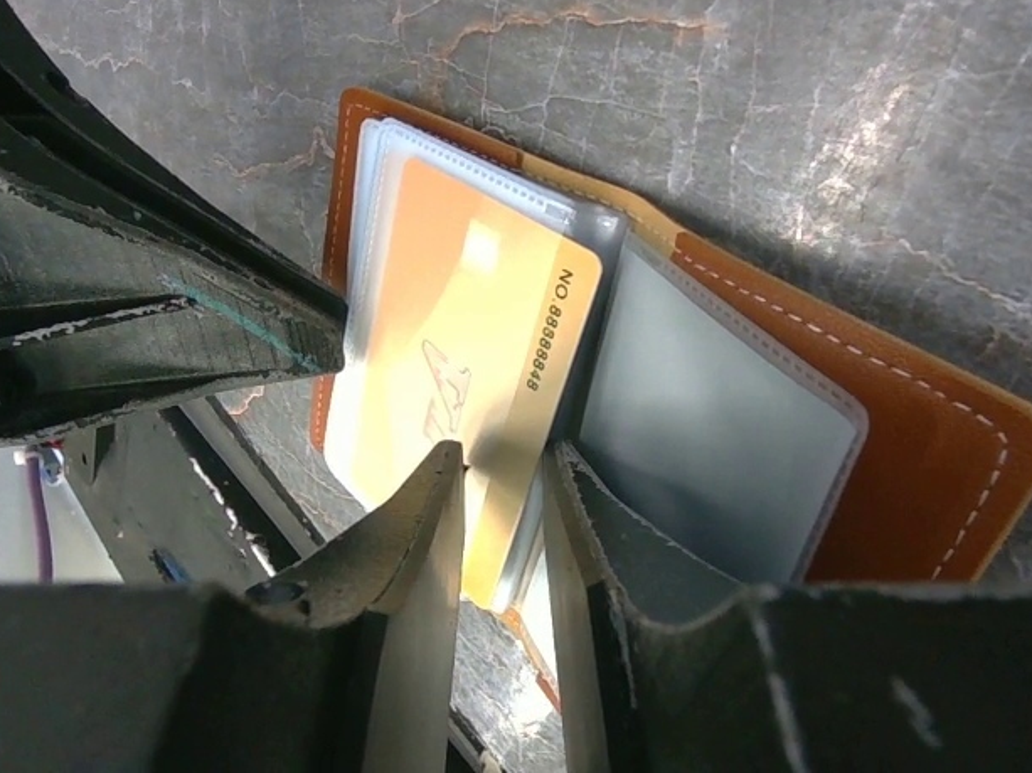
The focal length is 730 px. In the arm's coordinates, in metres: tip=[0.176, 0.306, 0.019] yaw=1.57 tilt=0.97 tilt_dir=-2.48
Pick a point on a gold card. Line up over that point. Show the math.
Gold card: at (457, 335)
Spot straight below the gripper: (504, 455)
Gap right in the picture ≈ -0.011 m
Gap up in the picture ≈ 0.024 m
Picture right, in the arm's axes = (cos(yaw), sin(yaw)) = (cos(1.57), sin(1.57)) = (0.001, 1.000)
Picture up, in the arm's axes = (-sin(yaw), cos(yaw)) = (-1.000, 0.001)
Move = gap right × picture right + gap up × picture up = -0.011 × (0.001, 1.000) + 0.024 × (-1.000, 0.001) = (-0.024, -0.011) m
Target = tip + move = (0.176, 0.306) + (-0.024, -0.011) = (0.152, 0.295) m
Distance to move = √((-0.024)² + (-0.011)²) = 0.026 m
Lined up before moving (within 0.02 m)? 0.026 ≥ 0.02, so no
